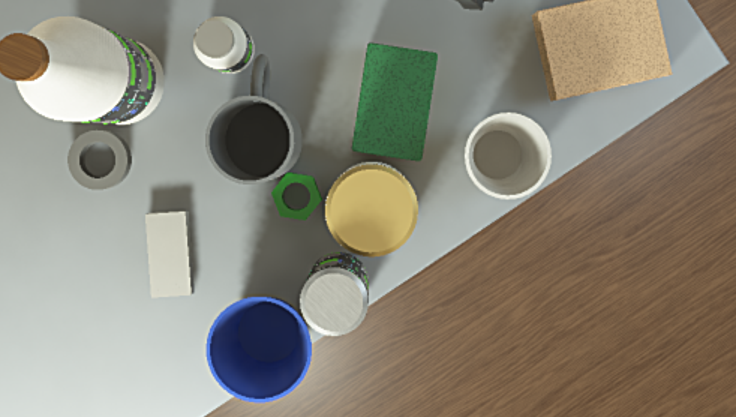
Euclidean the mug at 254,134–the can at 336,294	196 millimeters.
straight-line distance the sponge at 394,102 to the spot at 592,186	867 millimeters.
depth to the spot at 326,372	1806 millimeters.
